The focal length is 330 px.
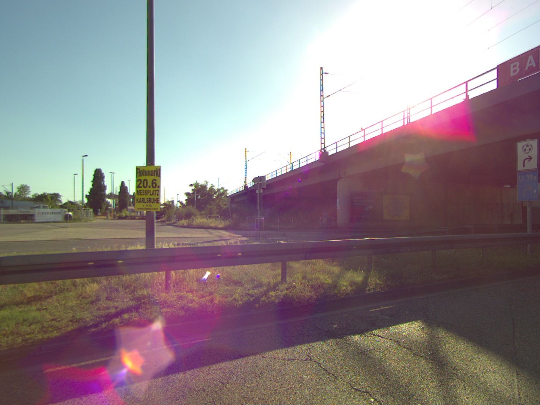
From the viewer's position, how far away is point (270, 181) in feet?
194

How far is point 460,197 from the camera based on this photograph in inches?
1521

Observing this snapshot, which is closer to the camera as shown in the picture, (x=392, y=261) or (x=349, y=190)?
(x=392, y=261)

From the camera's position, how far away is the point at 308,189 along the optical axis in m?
58.7

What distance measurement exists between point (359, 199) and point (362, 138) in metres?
8.55

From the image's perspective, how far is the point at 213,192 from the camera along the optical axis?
59004 millimetres

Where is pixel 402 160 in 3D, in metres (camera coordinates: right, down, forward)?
(9.68, -2.96, 24.10)

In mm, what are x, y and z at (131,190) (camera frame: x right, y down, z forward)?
(-2861, -245, 6907)

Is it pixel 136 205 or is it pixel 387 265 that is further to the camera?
pixel 387 265

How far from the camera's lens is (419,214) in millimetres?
36106

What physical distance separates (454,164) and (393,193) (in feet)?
29.2

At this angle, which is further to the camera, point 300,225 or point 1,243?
point 300,225

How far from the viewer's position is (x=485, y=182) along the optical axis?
44.6 metres

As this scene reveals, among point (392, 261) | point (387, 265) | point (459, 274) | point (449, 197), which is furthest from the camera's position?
point (449, 197)

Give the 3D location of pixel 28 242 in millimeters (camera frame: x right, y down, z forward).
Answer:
(-9149, 1469, 12669)

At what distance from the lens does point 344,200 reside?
32409 millimetres

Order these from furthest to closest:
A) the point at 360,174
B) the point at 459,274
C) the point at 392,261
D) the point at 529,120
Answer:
the point at 360,174 → the point at 529,120 → the point at 392,261 → the point at 459,274

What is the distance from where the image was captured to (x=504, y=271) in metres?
7.34

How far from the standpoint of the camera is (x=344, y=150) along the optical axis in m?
28.3

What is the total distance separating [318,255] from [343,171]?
93.8ft

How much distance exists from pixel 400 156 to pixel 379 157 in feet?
8.70

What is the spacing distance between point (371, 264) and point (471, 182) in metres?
40.2

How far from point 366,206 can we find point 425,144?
12.1 metres
